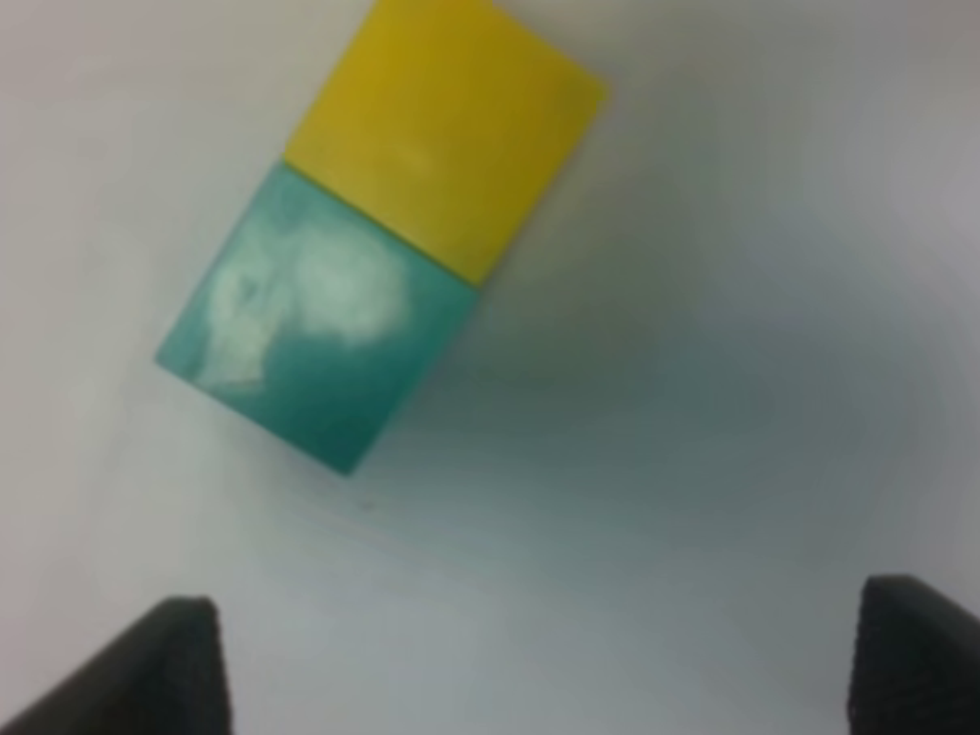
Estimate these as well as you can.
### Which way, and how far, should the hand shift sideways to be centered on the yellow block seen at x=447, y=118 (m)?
0.012 metres left

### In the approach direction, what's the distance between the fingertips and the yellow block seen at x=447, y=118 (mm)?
85 millimetres

